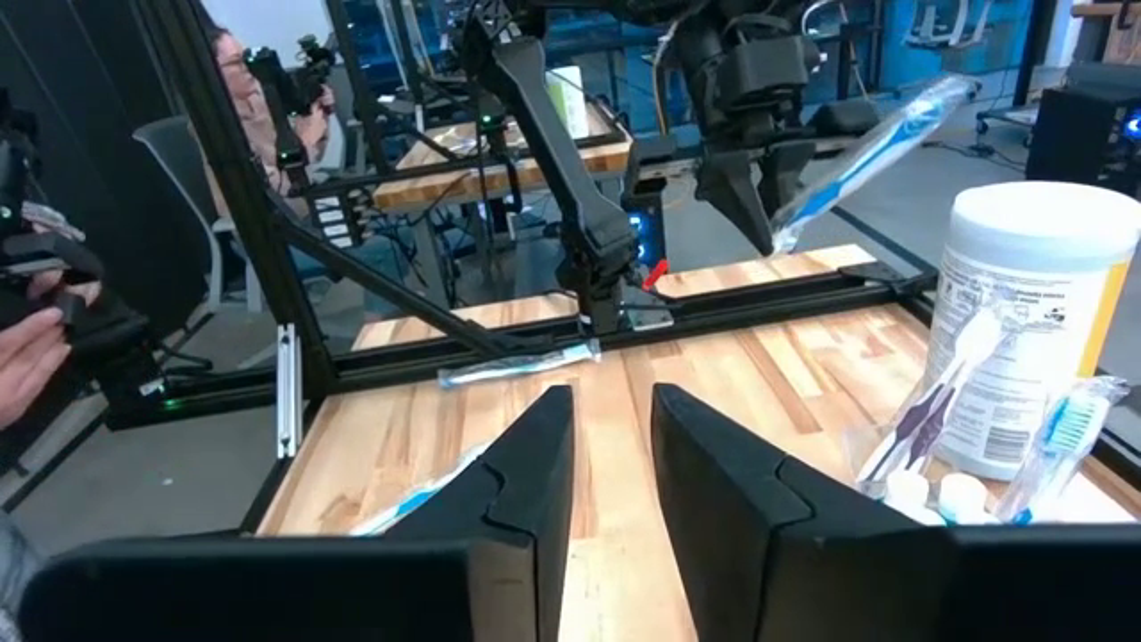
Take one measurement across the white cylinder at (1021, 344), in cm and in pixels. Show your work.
Actual size ≈ 22.7 cm
Edges: (996, 479), (1053, 183)
Size in the image = √((1053 − 996)² + (479 − 183)²) = 301 px
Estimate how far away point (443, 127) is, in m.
2.250
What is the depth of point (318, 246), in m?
0.638
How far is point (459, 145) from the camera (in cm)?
193.1
